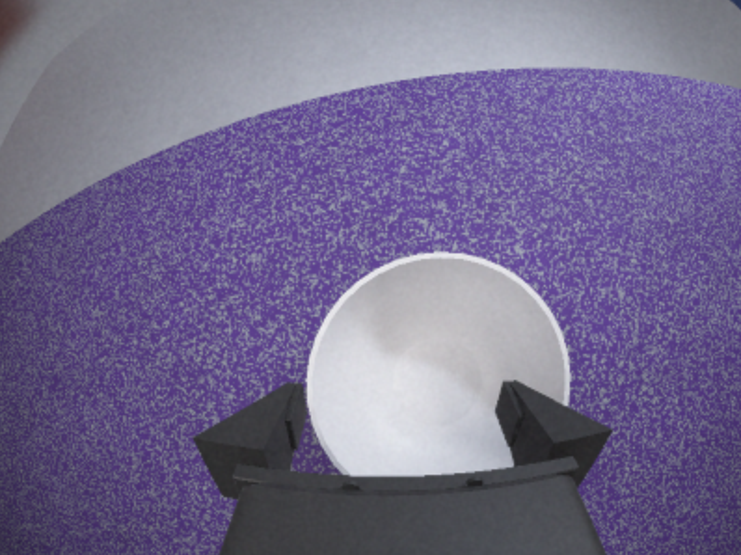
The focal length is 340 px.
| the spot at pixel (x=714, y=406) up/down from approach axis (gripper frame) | down by 6.5 cm |
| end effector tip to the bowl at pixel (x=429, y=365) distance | 7.9 cm |
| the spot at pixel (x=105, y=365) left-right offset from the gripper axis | left by 26.8 cm |
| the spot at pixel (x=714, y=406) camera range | 14.8 cm |
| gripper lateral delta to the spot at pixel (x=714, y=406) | right by 26.3 cm |
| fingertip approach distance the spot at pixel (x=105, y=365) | 8.6 cm |
